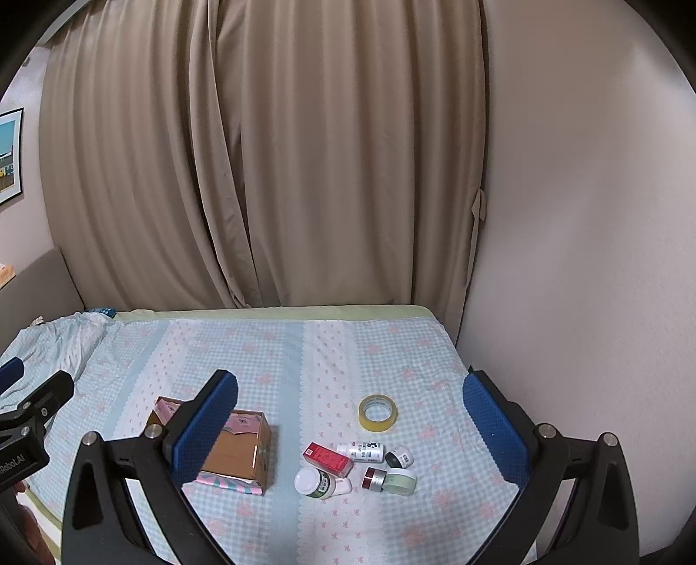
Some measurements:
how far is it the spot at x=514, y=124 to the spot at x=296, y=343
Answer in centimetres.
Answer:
about 90.8 centimetres
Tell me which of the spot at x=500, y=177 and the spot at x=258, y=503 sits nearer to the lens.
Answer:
the spot at x=258, y=503
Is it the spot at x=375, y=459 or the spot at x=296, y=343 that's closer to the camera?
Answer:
the spot at x=375, y=459
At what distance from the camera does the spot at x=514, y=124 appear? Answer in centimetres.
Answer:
about 49.9 centimetres
